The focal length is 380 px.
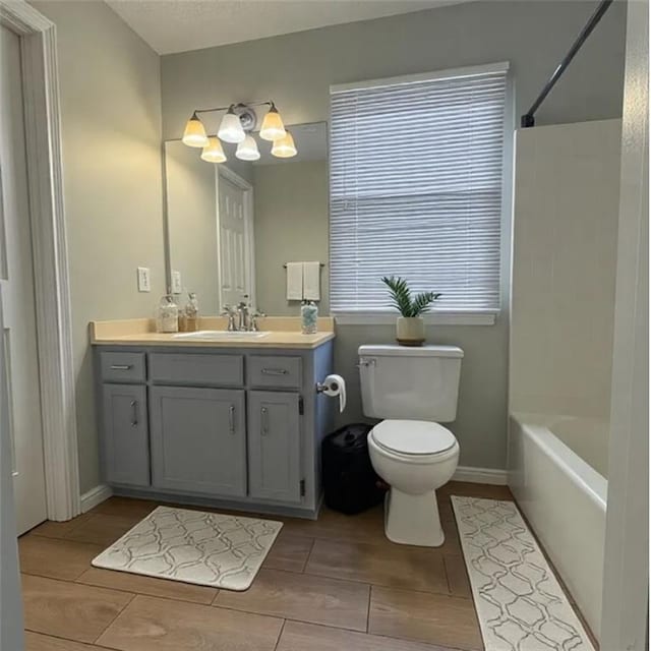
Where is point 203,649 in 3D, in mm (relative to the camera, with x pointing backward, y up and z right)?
(-1101, -928, -348)

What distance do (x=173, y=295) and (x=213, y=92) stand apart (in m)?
1.24

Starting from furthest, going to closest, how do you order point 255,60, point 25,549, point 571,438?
point 255,60
point 571,438
point 25,549

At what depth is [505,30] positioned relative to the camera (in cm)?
193

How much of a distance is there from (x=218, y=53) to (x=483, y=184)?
5.59ft

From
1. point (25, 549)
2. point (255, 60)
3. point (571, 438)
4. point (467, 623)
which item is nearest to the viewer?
point (467, 623)

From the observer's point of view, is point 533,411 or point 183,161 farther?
point 183,161

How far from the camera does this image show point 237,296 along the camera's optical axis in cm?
231

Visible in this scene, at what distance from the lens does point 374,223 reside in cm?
215

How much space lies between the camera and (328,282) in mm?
2213

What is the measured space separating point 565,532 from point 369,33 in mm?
2484

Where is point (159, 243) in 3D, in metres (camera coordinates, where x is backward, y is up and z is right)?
(-2.36, 0.50, -1.02)

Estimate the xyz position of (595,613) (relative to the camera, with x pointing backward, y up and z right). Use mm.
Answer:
(-1121, -842, 788)

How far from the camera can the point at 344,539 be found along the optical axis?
161 cm

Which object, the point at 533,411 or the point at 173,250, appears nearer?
the point at 533,411

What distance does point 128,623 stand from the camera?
3.92 feet

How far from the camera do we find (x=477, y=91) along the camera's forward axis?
1.98 metres

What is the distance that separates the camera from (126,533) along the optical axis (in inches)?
65.2

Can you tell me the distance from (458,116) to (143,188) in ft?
5.88

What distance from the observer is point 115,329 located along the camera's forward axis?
2012 mm

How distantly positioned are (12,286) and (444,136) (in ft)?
7.07

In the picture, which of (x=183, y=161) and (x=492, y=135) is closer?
(x=492, y=135)

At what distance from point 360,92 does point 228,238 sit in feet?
3.61
